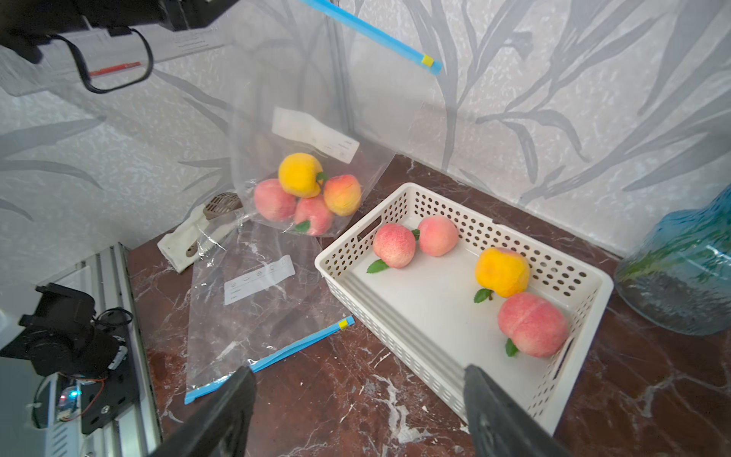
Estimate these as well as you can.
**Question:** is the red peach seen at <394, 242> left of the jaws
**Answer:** Nope

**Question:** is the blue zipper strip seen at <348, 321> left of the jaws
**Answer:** Yep

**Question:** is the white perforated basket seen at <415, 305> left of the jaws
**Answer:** Nope

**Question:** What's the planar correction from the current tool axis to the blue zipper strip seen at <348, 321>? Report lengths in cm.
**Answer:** 1.6 cm left / 23.1 cm down

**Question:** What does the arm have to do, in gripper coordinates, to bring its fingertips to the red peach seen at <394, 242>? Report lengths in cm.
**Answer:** 6.1 cm right / 12.6 cm down / 32.5 cm forward

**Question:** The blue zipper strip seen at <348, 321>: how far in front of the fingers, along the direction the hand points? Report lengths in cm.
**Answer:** 25.9 cm

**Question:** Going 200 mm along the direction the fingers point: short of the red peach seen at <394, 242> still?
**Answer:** Yep

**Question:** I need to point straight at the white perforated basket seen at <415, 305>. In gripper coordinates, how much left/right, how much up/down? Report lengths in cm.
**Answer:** 9.5 cm right / 21.1 cm down

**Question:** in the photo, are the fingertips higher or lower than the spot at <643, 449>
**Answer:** Higher

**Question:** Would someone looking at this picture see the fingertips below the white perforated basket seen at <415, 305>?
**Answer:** Yep

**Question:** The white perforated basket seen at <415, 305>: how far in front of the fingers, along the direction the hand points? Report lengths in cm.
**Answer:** 27.3 cm

